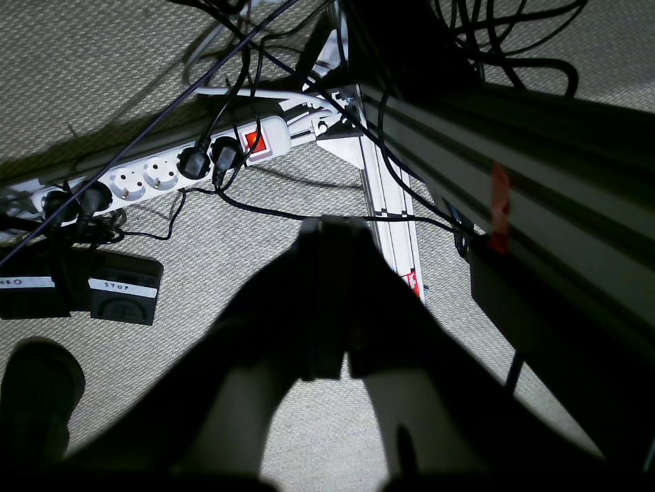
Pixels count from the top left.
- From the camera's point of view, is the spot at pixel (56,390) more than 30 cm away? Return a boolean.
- True
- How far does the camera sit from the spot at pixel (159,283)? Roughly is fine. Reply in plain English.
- Roughly 55 cm.
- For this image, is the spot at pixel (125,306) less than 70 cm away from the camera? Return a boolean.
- True
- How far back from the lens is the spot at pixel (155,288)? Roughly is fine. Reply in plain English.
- 53 cm from the camera.
